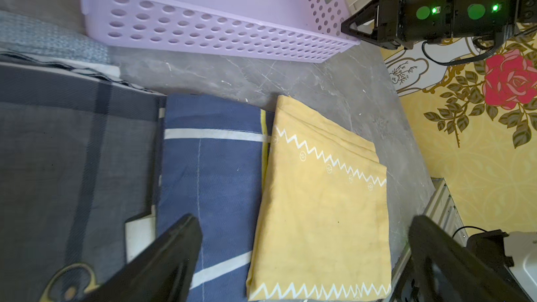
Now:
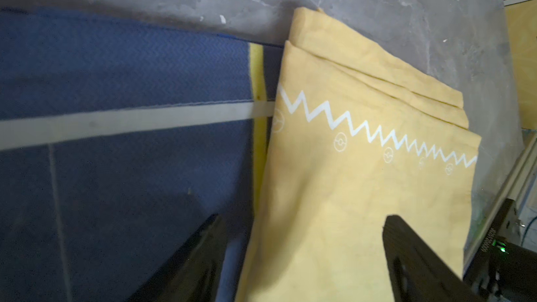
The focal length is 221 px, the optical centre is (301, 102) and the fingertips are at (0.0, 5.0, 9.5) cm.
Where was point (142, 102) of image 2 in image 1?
[225, 127]
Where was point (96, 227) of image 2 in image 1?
[208, 175]
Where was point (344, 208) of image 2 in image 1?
[307, 194]
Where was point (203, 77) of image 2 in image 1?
[245, 121]
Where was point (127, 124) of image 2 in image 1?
[221, 135]
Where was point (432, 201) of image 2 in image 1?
[363, 207]
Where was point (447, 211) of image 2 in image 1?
[374, 215]
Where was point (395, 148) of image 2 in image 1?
[332, 165]
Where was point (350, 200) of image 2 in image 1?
[310, 190]
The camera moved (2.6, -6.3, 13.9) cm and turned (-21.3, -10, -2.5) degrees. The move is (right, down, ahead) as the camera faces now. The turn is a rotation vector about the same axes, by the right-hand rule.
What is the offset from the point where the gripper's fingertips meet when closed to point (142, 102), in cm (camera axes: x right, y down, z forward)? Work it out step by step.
In image 1: (225, 127)
Lens distortion: small
With the camera's turn undone = (225, 127) rotated by (21.3, 10, 2.5) degrees = (266, 41)
Disparity in x = 266 − 142 = 124 px
Pixels from centre = 266 − 301 = -35 px
Depth = (focal length × move right − pixels from centre × move ahead) ÷ disparity = (221 × 2.6 − (-35) × 13.9) ÷ 124 = (574.6 − (-486.5)) ÷ 124 = 1061.1 ÷ 124 = 8.6 cm
Right of the camera = (x − centre x) × depth ÷ focal length = (142 − 301) × 8.6 ÷ 221 = -6.2 cm
Down from the camera = (y − centre y) × depth ÷ focal length = (102 − 102) × 8.6 ÷ 221 = 0.0 cm
Offset = (right, down, depth) − fingertips = (-6.2, 0.0, 8.6) − (0.0, 5.0, 9.5) = (-6.2, -5.0, -0.9) cm
Between the fingers? no
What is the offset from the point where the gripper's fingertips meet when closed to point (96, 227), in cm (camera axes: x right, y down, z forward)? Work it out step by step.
In image 1: (208, 175)
Lens distortion: small
With the camera's turn undone = (208, 175) rotated by (21.3, 10, 2.5) degrees = (253, 86)
Disparity in x = 253 − 96 = 157 px
Pixels from centre = 253 − 301 = -48 px
Depth = (focal length × move right − pixels from centre × move ahead) ÷ disparity = (221 × 2.6 − (-48) × 13.9) ÷ 157 = (574.6 − (-667.2)) ÷ 157 = 1241.8 ÷ 157 = 7.9 cm
Right of the camera ≈ -7.3 cm
Down from the camera ≈ 4.2 cm
Offset = (right, down, depth) − fingertips = (-7.3, 4.2, 7.9) − (0.0, 5.0, 9.5) = (-7.3, -0.8, -1.6) cm
Between the fingers? no
